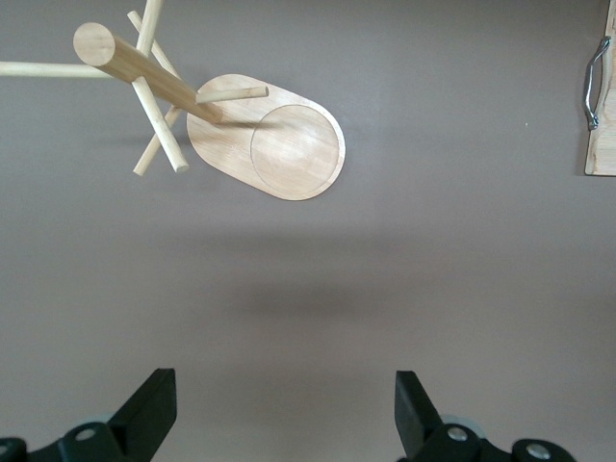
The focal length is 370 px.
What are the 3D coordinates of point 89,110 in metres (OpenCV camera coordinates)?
(-0.299, -0.168, 0.498)

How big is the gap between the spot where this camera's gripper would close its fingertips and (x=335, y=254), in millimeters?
373

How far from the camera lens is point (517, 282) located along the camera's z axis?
54.3 centimetres

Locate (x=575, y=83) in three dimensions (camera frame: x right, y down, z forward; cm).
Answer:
(35.5, -20.4, 49.6)

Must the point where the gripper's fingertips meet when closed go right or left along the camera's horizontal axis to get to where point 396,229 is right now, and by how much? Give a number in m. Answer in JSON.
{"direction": "right", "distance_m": 0.131}

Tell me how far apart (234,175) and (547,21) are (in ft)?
1.507

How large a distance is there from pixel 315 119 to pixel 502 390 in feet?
1.626

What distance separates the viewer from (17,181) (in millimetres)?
512

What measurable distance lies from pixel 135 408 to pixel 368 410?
527mm

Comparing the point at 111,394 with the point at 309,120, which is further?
the point at 111,394

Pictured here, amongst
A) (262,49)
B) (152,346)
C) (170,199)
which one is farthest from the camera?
(152,346)

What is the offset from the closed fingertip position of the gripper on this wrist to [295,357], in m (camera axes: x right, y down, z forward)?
(-0.012, 0.122, 0.396)

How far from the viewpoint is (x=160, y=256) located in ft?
1.745

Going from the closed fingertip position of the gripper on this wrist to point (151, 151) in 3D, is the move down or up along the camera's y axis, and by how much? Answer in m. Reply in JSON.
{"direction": "up", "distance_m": 0.142}

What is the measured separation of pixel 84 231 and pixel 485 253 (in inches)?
22.58

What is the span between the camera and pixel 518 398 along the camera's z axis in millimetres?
575

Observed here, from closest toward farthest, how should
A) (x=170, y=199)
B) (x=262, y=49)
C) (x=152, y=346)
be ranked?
1. (x=262, y=49)
2. (x=170, y=199)
3. (x=152, y=346)

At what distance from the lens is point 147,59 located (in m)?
0.259

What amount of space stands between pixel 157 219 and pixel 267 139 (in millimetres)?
192

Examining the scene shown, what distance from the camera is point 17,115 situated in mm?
498

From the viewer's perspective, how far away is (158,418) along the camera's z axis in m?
0.133

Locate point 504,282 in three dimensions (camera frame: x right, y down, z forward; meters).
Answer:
(0.283, 0.069, 0.542)

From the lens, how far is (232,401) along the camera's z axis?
572mm

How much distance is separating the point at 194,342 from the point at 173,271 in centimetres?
11.1

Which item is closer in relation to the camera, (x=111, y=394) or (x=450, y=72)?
(x=450, y=72)

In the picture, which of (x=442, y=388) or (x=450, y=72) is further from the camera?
(x=442, y=388)

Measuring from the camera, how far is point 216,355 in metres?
0.559
